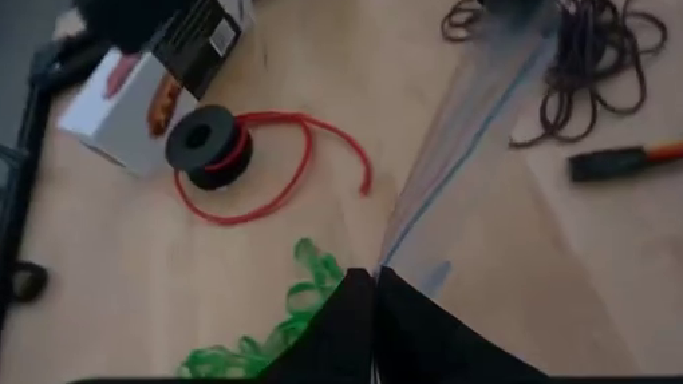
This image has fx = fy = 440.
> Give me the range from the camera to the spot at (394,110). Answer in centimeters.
34.6cm
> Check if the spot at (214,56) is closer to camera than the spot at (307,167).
no
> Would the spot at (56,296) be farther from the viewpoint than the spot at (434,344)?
yes
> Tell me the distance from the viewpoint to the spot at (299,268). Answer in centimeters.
30.9cm
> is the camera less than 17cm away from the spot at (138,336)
no
